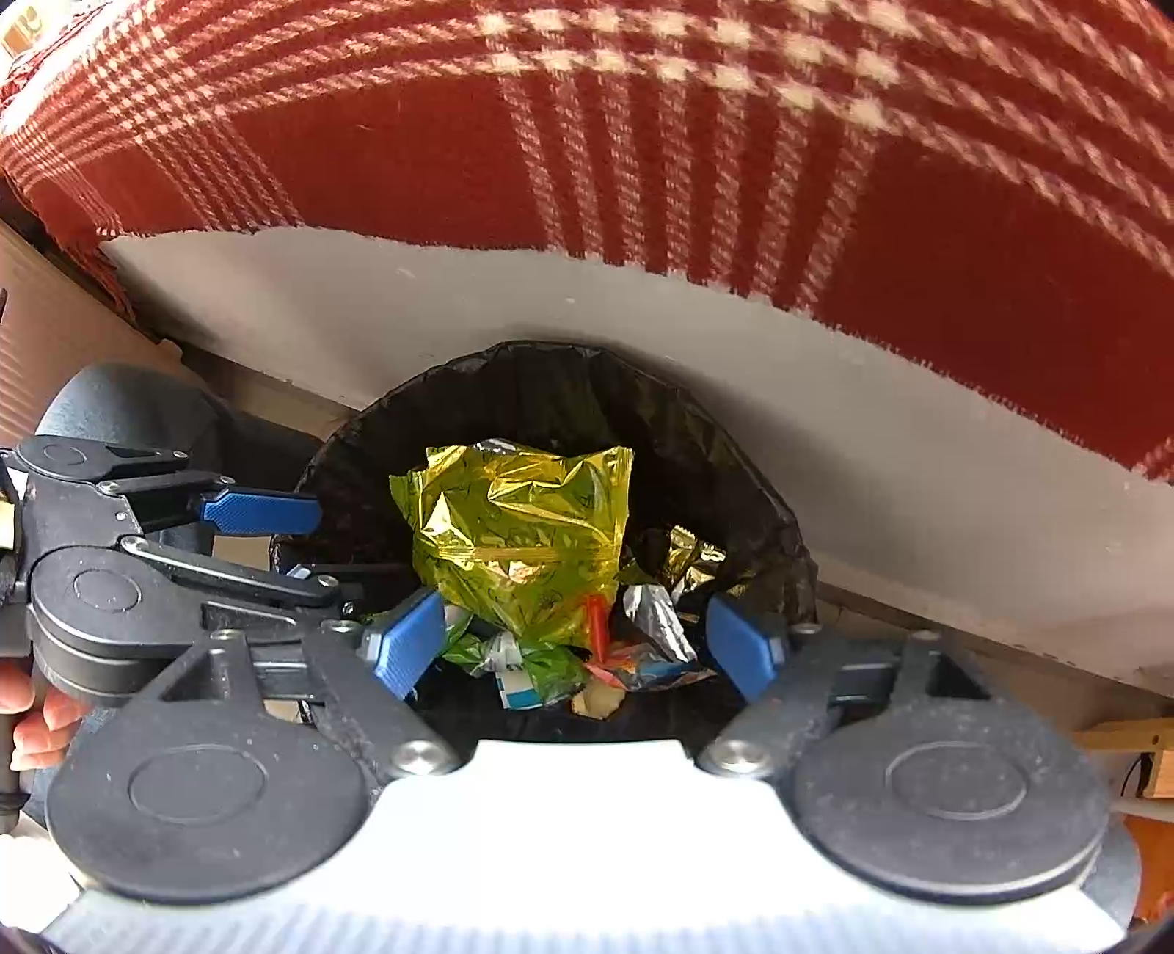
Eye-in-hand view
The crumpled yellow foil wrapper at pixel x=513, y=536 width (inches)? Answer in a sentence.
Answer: The true width of the crumpled yellow foil wrapper at pixel x=513, y=536 is 5.1 in.
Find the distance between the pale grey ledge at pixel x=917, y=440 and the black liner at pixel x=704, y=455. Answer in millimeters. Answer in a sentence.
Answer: The distance of the pale grey ledge at pixel x=917, y=440 from the black liner at pixel x=704, y=455 is about 117 mm.
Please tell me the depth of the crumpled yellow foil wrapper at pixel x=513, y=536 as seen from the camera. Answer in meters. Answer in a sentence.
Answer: The camera sees the crumpled yellow foil wrapper at pixel x=513, y=536 at a depth of 0.339 m.
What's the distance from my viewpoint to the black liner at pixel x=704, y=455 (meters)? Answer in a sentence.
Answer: Measured from the camera, the black liner at pixel x=704, y=455 is 0.290 m away.
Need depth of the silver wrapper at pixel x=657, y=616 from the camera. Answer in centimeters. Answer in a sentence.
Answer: Looking through the camera, the silver wrapper at pixel x=657, y=616 is about 34.8 cm away.
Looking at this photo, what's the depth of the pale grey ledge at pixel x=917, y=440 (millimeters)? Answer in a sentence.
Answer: In this image, the depth of the pale grey ledge at pixel x=917, y=440 is roughly 243 mm.
